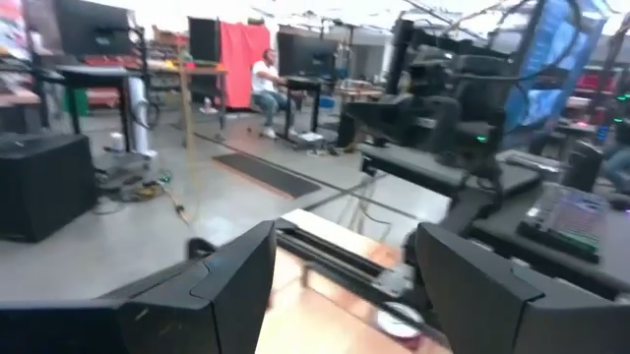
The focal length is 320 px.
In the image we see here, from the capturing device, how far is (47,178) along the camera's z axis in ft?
6.672

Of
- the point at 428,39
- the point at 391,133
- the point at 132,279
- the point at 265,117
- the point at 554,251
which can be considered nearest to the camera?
the point at 391,133

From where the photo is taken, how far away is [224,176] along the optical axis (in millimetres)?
3477

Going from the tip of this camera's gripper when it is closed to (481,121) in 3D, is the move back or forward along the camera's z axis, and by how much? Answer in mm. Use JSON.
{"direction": "forward", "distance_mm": 325}

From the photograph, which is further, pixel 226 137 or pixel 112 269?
pixel 226 137

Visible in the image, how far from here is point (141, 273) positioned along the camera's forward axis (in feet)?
6.209

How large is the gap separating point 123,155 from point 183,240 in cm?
145.5

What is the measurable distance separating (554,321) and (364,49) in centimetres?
515.8

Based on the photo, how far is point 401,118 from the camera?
39.0 centimetres

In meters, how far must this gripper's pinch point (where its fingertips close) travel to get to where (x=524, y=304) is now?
0.058

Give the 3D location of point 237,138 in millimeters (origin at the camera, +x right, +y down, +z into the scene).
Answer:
(-1230, -650, 4898)

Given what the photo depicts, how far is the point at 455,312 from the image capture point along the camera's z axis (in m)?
0.082

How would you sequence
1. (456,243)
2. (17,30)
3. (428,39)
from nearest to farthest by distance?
(456,243) → (428,39) → (17,30)

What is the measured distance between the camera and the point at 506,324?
6.3cm

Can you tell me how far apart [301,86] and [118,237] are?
298.4cm

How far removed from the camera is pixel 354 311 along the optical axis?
559mm

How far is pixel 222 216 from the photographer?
2682 mm

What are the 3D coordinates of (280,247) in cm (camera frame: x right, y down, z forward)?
(-8.5, 15.1, 72.1)

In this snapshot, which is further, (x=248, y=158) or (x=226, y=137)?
(x=226, y=137)

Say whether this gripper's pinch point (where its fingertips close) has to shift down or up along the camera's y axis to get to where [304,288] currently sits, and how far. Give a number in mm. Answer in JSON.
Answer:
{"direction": "down", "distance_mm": 111}

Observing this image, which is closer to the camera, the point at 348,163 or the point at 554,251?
the point at 554,251

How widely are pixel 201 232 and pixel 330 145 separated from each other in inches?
106.17

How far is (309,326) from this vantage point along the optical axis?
32.3 cm

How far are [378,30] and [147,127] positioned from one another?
3422 millimetres

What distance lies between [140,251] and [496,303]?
240.5 cm

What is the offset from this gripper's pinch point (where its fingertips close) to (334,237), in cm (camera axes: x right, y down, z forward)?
(3.0, 12.1, 67.3)

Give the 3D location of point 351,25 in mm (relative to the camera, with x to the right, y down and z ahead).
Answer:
(502, -2295, 4683)
